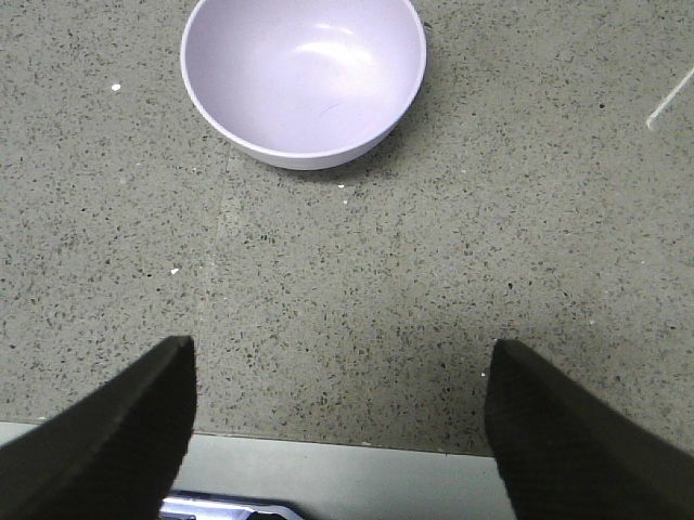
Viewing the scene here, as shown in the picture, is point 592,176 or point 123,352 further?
point 592,176

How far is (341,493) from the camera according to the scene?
0.276 m

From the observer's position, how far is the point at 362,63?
1.107ft

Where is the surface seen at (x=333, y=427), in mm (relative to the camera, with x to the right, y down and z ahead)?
(-6, 98, 286)

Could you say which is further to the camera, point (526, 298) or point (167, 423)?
point (526, 298)

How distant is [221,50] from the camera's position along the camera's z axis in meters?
0.321

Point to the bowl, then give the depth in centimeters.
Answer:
(305,76), 34.4 centimeters

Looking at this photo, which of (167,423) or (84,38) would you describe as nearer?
(167,423)

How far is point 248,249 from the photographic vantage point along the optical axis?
1.035ft

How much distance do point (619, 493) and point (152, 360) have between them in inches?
3.10

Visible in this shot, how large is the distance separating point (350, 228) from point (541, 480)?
0.233 metres

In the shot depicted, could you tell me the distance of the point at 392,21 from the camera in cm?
31.5

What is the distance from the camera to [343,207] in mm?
324

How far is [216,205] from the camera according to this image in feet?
1.065

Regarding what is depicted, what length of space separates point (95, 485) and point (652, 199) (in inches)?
13.36

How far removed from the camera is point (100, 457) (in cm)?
7.4

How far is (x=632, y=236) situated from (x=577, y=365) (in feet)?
0.282

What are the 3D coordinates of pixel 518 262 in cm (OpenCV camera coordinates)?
(10.1, 1.2, 31.3)
